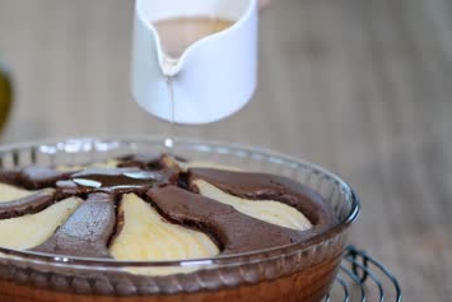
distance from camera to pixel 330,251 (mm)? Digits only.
905
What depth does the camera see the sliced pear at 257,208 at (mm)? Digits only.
953
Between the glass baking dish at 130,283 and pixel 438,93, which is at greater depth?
pixel 438,93
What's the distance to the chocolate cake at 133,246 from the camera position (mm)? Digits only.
894
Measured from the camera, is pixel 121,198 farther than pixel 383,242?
nope
